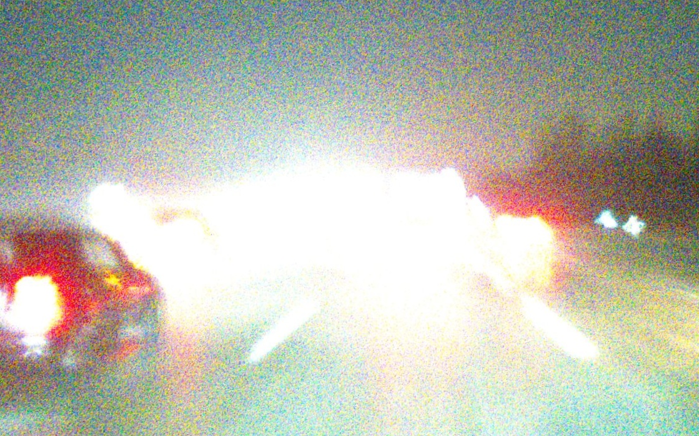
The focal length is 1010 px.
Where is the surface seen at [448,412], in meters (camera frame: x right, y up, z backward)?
(0.78, -1.47, -7.93)

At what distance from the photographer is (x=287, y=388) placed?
8.98 metres

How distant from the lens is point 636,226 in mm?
61505

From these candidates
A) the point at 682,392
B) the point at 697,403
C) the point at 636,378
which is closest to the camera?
the point at 697,403

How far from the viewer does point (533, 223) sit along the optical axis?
40.5 meters

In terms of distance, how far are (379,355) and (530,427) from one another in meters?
4.03

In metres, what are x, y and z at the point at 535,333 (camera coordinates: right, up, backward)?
(2.47, -1.47, -13.29)

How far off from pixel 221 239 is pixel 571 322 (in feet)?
52.3

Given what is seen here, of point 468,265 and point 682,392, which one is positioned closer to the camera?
point 682,392

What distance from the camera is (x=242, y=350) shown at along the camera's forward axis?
11688 mm

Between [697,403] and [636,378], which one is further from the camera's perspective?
[636,378]

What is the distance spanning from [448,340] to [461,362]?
2.20 m

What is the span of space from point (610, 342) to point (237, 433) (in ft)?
21.0

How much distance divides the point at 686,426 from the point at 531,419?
113cm

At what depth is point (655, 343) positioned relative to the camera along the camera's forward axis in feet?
38.8

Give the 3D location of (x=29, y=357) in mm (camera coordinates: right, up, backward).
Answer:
(-2231, -932, -7334)

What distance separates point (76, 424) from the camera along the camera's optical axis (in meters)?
7.65

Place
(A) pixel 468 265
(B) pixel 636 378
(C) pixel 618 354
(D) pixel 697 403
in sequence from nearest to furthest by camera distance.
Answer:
(D) pixel 697 403
(B) pixel 636 378
(C) pixel 618 354
(A) pixel 468 265

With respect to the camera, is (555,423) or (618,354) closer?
(555,423)

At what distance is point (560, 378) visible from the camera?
9349mm

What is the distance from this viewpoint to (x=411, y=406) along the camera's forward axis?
821 centimetres

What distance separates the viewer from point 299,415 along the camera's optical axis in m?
7.79

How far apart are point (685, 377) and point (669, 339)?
3508 millimetres
